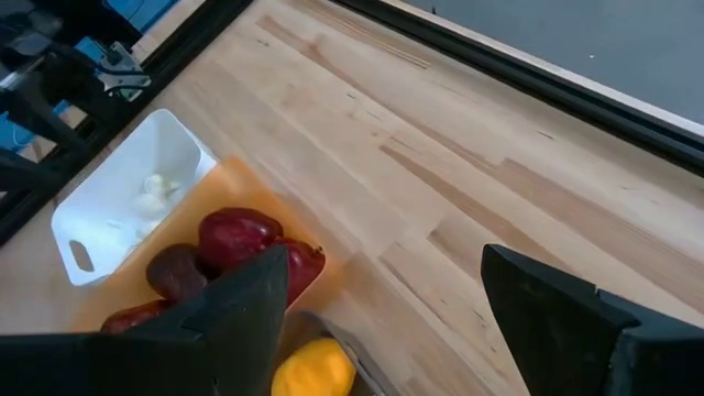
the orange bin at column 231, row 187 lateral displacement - Left by 0.158 meters
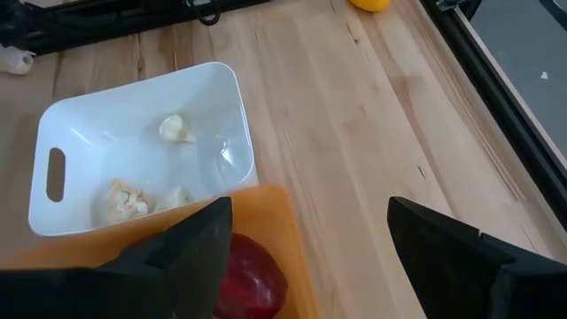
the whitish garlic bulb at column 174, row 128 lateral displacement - Left by 0.143 meters
